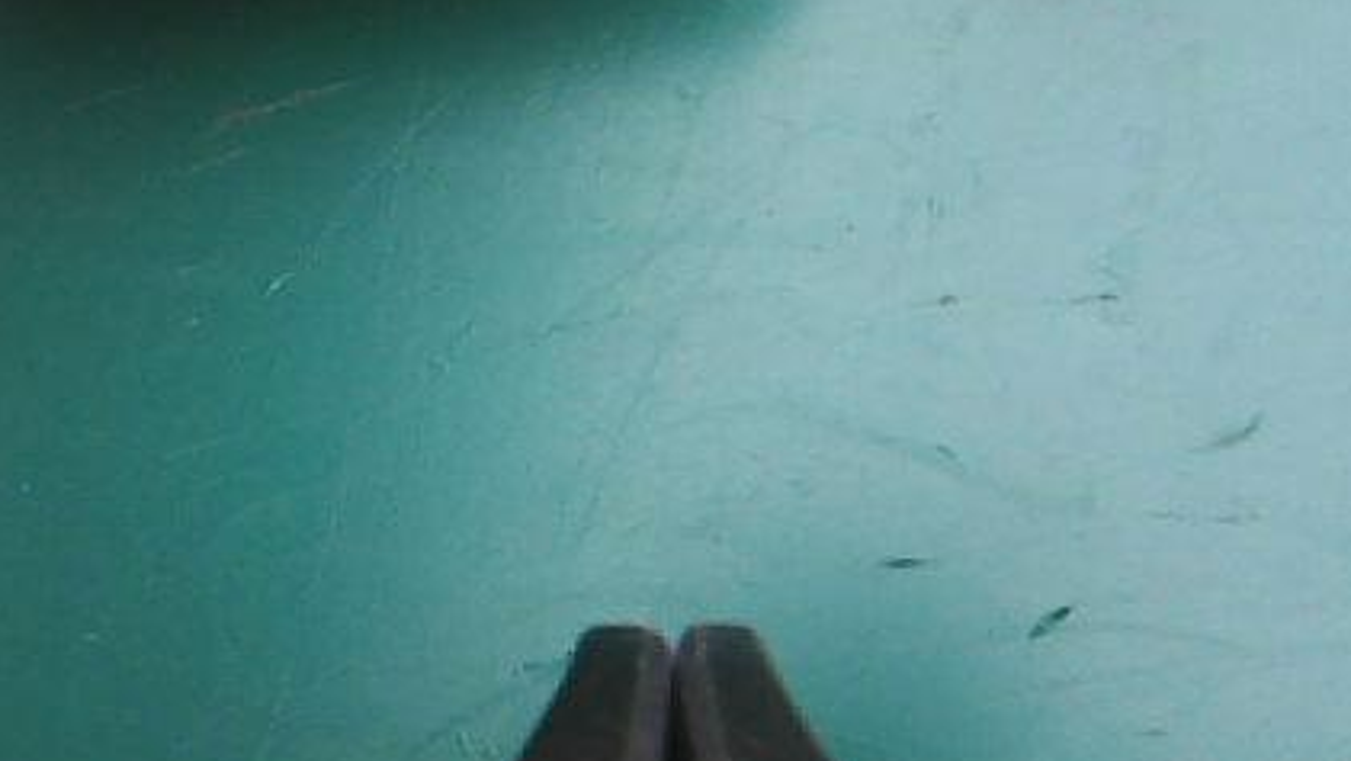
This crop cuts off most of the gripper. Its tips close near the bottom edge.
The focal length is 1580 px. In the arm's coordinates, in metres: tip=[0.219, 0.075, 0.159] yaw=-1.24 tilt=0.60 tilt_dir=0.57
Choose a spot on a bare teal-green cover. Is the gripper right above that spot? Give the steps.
Bare teal-green cover: at (1073, 271)
Going straight down, the gripper lands at: (756, 719)
Error right in the image ≈ 0.040 m
Error up in the image ≈ 0.057 m
Image right, in the arm's axes = (cos(yaw), sin(yaw)) = (cos(-1.24), sin(-1.24)) = (0.325, -0.946)
Image up, in the arm's axes = (-sin(yaw), cos(yaw)) = (0.946, 0.325)
Move = error right × image right + error up × image up = 0.040 × (0.325, -0.946) + 0.057 × (0.946, 0.325) = (0.067, -0.019) m
New position = tip + move = (0.219, 0.075) + (0.067, -0.019) = (0.286, 0.056) m
Distance to move = √(0.067² + (-0.019)²) = 0.070 m
Lined up (within 0.02 m)? 0.070 ≥ 0.02, so no
